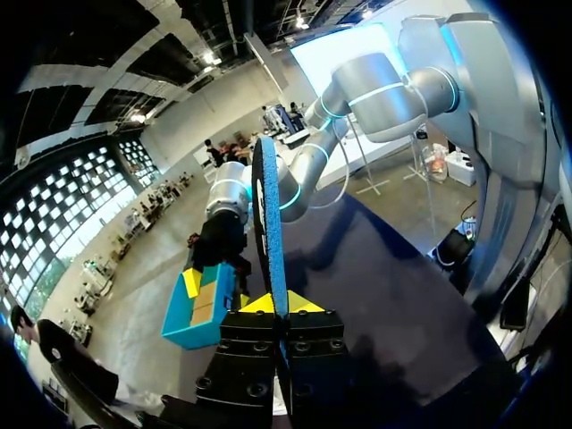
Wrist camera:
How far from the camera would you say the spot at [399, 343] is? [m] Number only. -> 0.317
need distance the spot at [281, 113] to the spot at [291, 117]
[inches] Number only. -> 16.4
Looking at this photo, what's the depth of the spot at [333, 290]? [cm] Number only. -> 54.7
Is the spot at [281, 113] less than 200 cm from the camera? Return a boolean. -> false
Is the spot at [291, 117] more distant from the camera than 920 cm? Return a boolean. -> false
